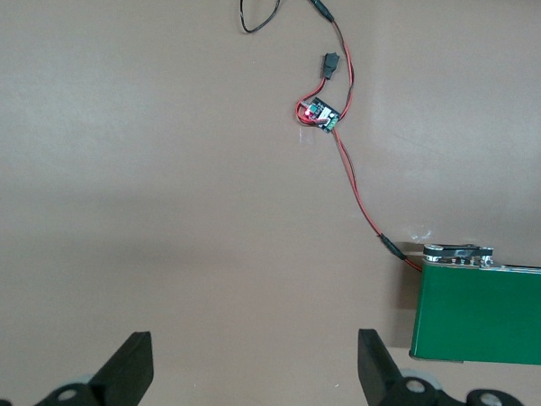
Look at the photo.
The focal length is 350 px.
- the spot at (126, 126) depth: 55.6 cm.
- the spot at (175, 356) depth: 60.5 cm.
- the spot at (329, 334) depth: 60.0 cm.
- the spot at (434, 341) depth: 52.8 cm.
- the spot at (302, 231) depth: 57.7 cm.
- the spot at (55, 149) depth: 56.1 cm.
